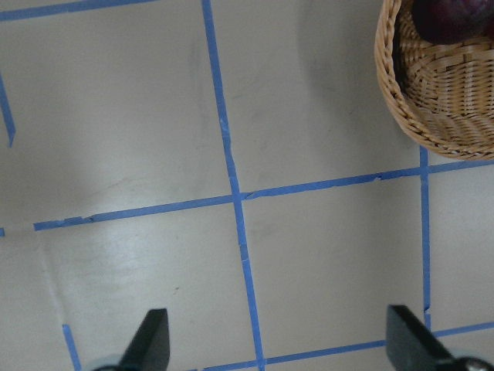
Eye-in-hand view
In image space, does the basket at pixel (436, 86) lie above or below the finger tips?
above
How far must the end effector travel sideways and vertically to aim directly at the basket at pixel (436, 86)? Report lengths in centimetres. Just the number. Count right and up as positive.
[20.6, 14.3]
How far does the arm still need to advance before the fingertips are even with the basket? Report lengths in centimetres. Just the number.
27.6
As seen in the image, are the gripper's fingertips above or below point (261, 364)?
above
